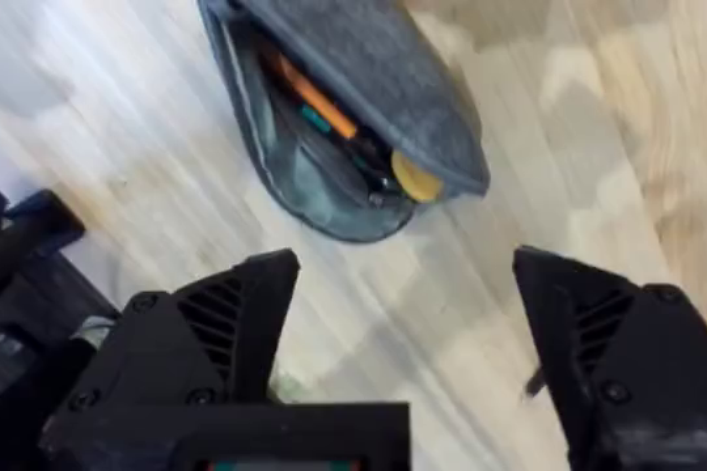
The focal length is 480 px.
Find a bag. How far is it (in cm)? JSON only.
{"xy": [310, 110], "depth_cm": 30.8}
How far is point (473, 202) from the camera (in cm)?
36.5
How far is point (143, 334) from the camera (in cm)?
13.2
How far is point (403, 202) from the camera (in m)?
0.329
